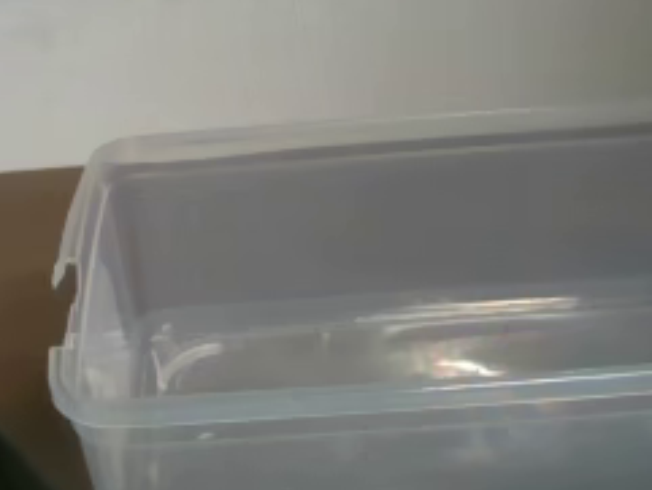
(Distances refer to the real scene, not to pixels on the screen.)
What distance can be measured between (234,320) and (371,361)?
0.221 ft

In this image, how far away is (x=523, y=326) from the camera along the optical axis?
427 millimetres

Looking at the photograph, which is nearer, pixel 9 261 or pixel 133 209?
pixel 133 209

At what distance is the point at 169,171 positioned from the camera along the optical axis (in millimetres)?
370

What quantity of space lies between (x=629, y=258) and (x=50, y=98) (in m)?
0.378

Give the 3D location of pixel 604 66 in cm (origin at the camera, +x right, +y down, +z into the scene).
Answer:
(19.0, -12.4, 64.3)

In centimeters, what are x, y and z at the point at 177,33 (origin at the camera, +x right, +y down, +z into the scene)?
(-10.1, -14.1, 58.1)

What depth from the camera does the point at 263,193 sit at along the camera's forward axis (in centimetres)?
38.9

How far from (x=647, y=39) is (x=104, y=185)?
1.444 ft

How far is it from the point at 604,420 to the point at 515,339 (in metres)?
0.178

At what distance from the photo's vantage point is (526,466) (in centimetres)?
24.6

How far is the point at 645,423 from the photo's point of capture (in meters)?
0.243

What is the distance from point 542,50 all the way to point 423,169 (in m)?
0.273

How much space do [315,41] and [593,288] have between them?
0.853ft

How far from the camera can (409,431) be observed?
0.232 m

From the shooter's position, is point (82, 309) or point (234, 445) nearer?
point (234, 445)

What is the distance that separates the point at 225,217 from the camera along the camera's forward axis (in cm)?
39.1

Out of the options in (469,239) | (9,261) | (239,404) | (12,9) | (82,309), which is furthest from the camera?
(12,9)

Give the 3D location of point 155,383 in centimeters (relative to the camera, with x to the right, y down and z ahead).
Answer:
(-7.6, 6.1, 38.3)

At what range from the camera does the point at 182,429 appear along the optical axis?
0.218 meters

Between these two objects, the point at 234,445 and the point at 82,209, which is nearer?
the point at 234,445

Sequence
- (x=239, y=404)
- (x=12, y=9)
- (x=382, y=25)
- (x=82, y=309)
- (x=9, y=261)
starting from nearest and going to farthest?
(x=239, y=404) → (x=82, y=309) → (x=9, y=261) → (x=12, y=9) → (x=382, y=25)

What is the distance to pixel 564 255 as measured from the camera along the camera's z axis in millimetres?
436
